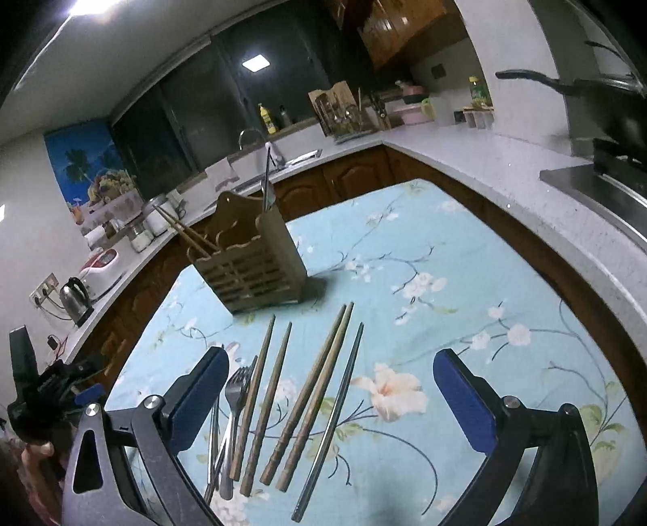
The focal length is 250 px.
Compute the norm of the vector from the metal utensil near (267, 182) to the kitchen counter near (465, 150). Report lengths in centimeters. No need to be exact. Digits only.

53

Can you estimate how far the floral tablecloth near (425, 259) is from the point at (426, 249)? Report lengths in centimeters. No need to be exact. Digits only.

3

The fork near (233, 405) or the floral tablecloth near (425, 259): which one is nearer the camera?

fork

Which of the kitchen counter near (465, 150) and the metal chopstick near (332, 421) is at the front, depth-wise?

metal chopstick

Is the camera more than 65 cm away from the wooden slatted utensil holder near (255, 259)? (Y/N)

N

is the metal utensil near (267, 182) further away than 22 cm from cam
(Y/N)

Y

